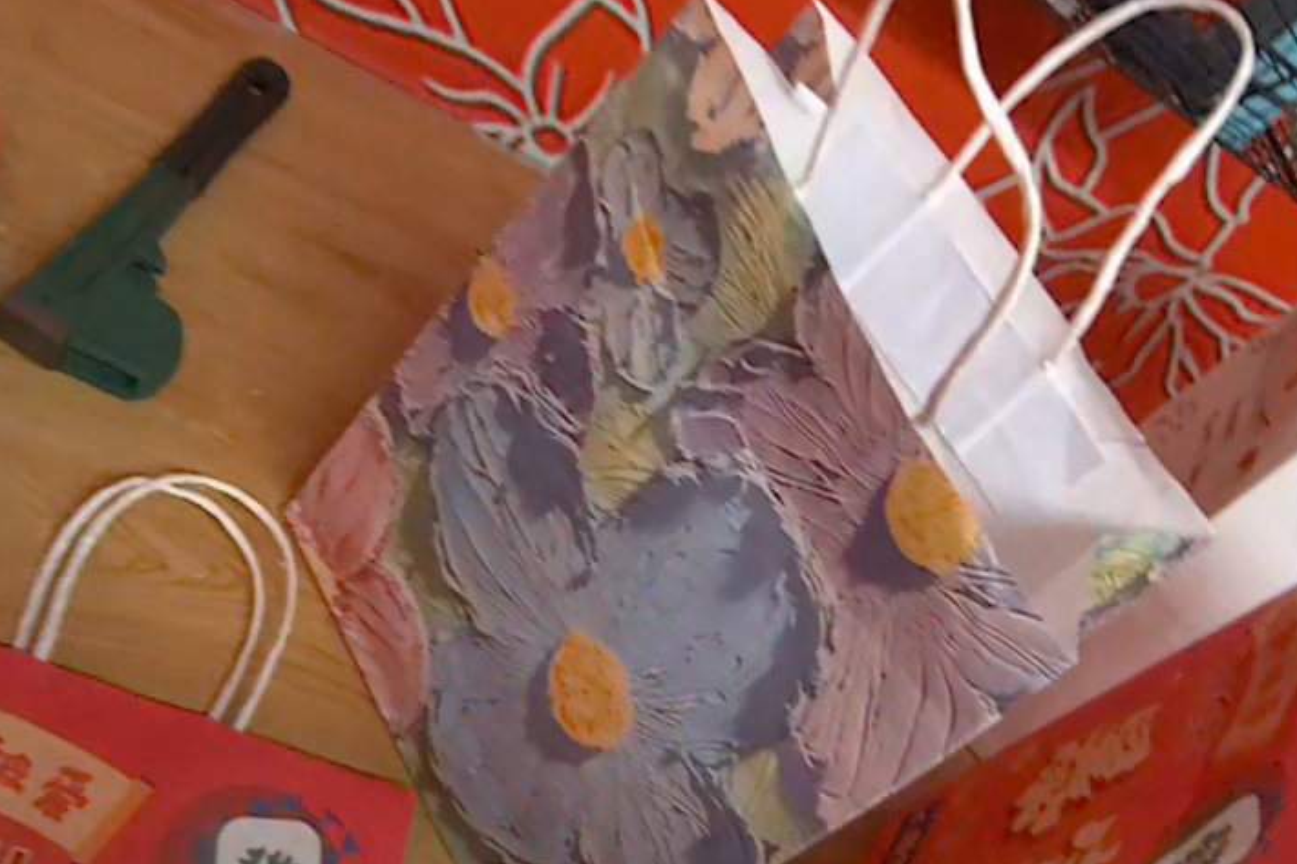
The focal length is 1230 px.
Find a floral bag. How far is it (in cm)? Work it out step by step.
Pixel: (746, 492)
Edges: (592, 117), (1007, 707)
Size in the image = sqrt((1007 - 592)^2 + (707 - 117)^2) = 721 px
Real size ≈ 20.4 cm
Depth = focal length * real size / size in the image = 1230 * 20.4 / 721 = 34.8 cm
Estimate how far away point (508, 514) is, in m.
0.42
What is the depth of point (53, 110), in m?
0.54
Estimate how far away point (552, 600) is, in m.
0.41
